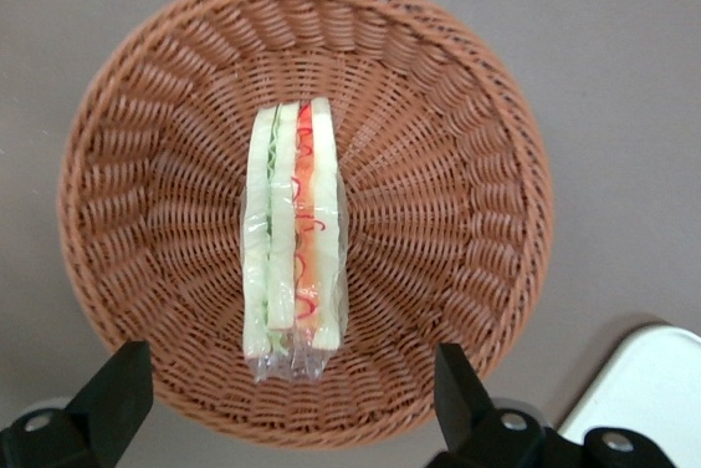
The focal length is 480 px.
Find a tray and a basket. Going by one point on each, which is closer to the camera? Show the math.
Tray: pixel (665, 388), depth ≈ 35.2 cm
Basket: pixel (180, 140), depth ≈ 32.0 cm
Comparison: 32.0 < 35.2
Closer: basket
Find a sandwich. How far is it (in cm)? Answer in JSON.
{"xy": [292, 245], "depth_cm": 23.9}
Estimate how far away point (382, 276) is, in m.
0.331
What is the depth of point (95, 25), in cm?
32.1
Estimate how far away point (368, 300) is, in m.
0.336
